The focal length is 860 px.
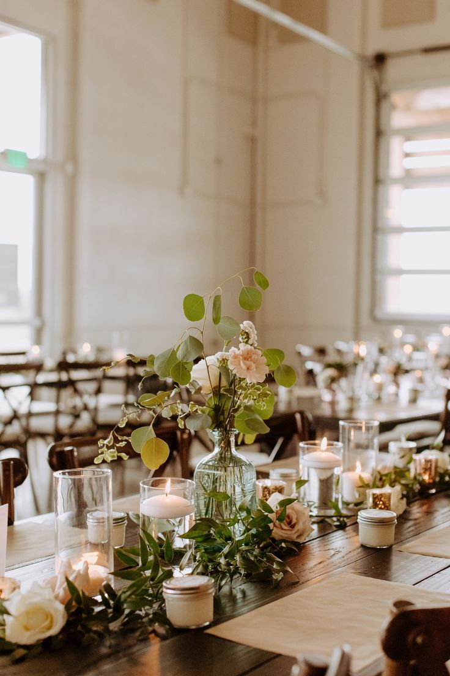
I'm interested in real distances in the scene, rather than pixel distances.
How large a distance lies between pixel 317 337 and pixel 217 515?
883cm

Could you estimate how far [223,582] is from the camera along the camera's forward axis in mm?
1607

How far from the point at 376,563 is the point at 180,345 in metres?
0.60

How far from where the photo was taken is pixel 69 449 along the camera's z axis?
225 centimetres

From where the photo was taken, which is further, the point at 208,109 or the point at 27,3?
the point at 208,109

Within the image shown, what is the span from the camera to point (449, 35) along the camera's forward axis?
9.65 meters

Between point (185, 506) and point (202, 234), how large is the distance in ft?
28.2

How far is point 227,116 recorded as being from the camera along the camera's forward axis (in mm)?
10359

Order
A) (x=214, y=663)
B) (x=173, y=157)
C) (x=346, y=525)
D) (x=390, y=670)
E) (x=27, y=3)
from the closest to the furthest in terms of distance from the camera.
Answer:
(x=390, y=670), (x=214, y=663), (x=346, y=525), (x=27, y=3), (x=173, y=157)

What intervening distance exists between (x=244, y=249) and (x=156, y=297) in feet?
6.02

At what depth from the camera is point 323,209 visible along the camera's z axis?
10508 millimetres

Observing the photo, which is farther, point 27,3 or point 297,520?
point 27,3

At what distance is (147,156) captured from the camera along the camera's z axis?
364 inches

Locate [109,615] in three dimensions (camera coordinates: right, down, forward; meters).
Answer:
(-0.19, 0.45, 1.39)

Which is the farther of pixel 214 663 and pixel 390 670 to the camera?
pixel 214 663

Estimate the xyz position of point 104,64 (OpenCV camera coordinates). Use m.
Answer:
(-1.21, -2.74, 8.62)

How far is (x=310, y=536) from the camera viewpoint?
201cm

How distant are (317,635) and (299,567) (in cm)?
39

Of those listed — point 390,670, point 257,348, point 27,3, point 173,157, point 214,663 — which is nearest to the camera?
point 390,670

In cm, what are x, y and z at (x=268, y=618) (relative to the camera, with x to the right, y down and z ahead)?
(7, 46, 142)

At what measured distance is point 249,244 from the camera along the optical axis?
35.8 ft

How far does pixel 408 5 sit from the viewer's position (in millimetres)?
9852

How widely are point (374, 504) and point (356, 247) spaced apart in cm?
845
